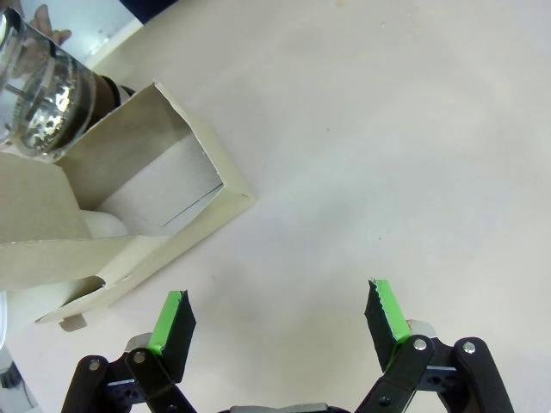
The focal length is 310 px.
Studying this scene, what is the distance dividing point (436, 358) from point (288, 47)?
0.260 m

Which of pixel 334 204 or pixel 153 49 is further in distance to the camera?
pixel 153 49

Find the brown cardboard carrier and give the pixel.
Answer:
[78,233]

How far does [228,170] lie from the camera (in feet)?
0.691

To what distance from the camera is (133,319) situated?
25.6 cm

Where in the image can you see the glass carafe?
[43, 95]

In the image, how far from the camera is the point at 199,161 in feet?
0.841

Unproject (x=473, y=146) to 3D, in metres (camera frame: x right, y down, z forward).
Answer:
(0.168, -0.055, 0.225)

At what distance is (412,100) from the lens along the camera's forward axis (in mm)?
235

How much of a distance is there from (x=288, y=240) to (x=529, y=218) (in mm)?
218

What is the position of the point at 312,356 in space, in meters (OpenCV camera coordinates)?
(0.030, 0.117, 0.232)

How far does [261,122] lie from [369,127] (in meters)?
0.089

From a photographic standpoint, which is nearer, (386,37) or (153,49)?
(386,37)

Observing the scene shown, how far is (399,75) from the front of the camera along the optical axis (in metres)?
0.238

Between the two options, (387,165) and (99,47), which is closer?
(387,165)

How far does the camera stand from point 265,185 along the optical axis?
0.248 meters

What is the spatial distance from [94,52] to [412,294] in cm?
183.9

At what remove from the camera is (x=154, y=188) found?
0.260 metres

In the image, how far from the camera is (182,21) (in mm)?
271
